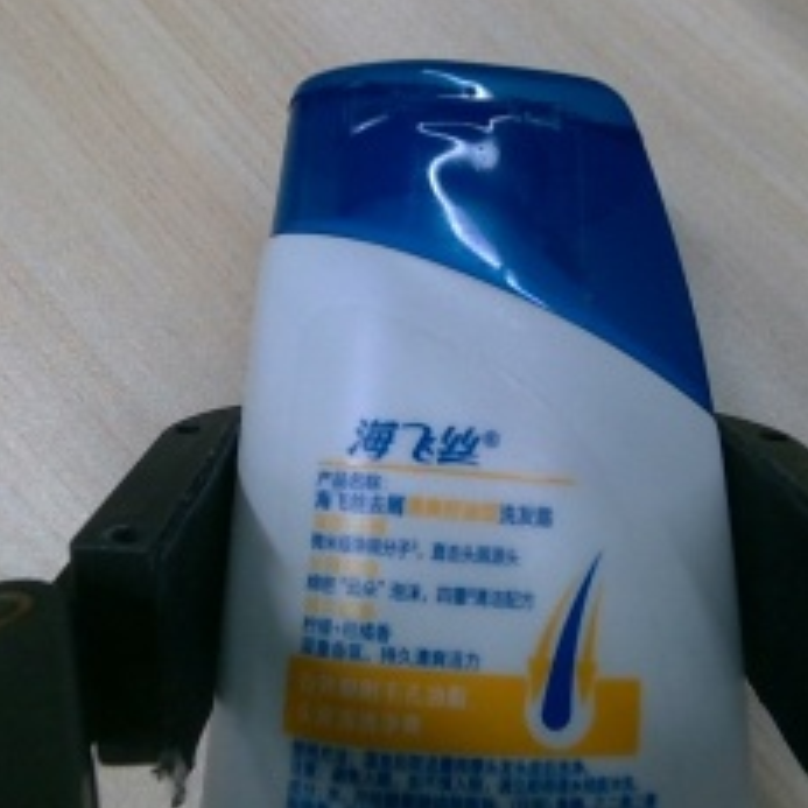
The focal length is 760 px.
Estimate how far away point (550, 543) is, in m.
0.076
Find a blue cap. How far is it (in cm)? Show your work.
Pixel: (470, 166)
Endpoints: (294, 99), (676, 255)
Span in the image = sqrt((676 - 294)^2 + (255 - 99)^2) = 413 px
Physical span: about 4.7 cm
Depth = focal length * physical span / span in the image = 760 * 4.7 / 413 = 8.6 cm
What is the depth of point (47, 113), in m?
0.120
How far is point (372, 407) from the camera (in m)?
0.078
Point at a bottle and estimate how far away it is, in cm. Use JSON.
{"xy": [480, 655], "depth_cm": 7.4}
